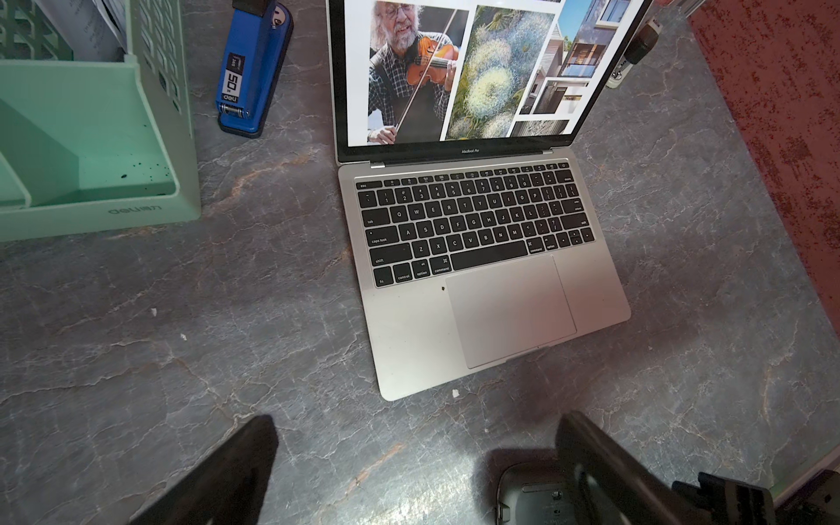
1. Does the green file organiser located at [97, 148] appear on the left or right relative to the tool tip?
left
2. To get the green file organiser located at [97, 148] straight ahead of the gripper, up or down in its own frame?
up
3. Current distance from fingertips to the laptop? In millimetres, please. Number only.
280
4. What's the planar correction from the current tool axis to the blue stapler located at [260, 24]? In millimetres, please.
140 to the left / 146 up
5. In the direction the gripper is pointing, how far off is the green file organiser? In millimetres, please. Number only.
187
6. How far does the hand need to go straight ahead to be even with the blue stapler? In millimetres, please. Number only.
263
